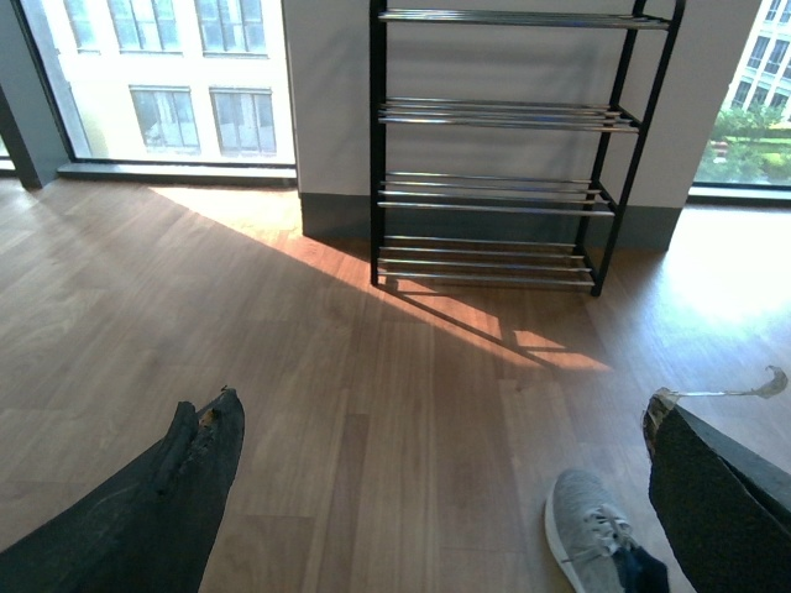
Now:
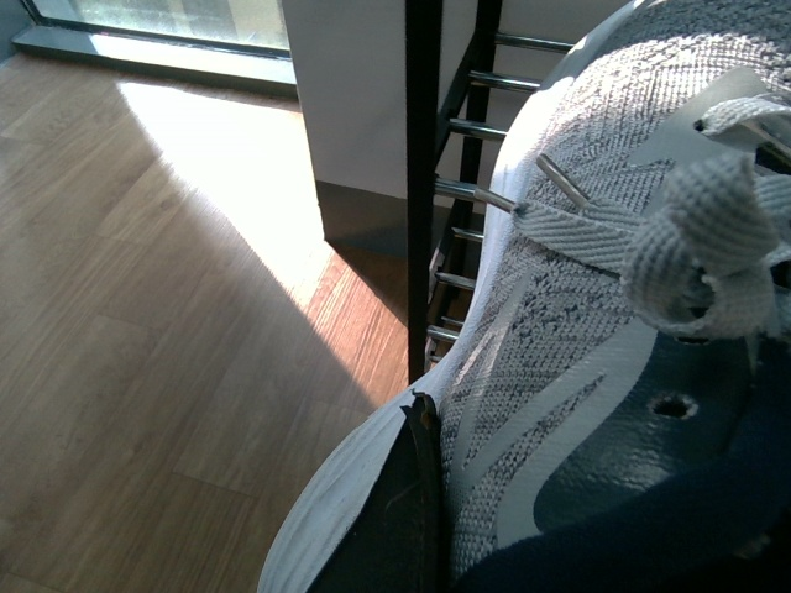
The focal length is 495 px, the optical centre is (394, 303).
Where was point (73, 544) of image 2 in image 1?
out of view
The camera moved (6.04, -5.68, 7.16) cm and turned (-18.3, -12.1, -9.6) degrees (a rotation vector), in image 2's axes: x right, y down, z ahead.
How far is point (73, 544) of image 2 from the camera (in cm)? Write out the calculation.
In image 1: out of view, so can't triangulate
Estimated depth ≈ 53.0 cm
